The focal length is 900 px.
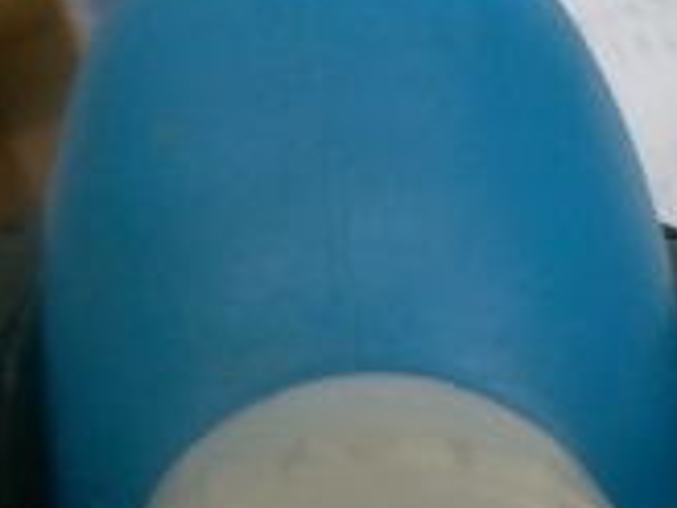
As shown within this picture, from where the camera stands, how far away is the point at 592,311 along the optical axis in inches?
3.05

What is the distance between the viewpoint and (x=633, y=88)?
0.453 meters

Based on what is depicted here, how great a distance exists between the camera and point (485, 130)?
0.256 ft

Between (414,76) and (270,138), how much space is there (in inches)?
0.54

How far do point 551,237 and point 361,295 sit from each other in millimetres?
18

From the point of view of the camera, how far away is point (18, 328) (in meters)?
0.078

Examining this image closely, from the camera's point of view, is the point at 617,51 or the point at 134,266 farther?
the point at 617,51

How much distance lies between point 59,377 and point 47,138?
15.34 inches

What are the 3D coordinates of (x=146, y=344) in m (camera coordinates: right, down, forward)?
(-0.016, 0.007, 0.073)

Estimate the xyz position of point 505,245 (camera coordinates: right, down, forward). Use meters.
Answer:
(0.013, -0.001, 0.075)

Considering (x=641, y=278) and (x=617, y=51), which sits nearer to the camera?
(x=641, y=278)

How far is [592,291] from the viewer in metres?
0.078

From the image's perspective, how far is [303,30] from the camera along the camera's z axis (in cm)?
8.0

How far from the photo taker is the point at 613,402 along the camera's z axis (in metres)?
0.077

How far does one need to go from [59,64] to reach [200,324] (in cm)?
39.7

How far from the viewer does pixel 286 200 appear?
0.074 metres

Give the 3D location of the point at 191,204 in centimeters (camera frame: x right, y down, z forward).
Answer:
(-1.2, -0.4, 7.5)

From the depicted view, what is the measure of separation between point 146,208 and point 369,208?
0.019m

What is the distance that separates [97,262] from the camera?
3.04 inches

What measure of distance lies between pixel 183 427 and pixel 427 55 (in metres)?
0.038
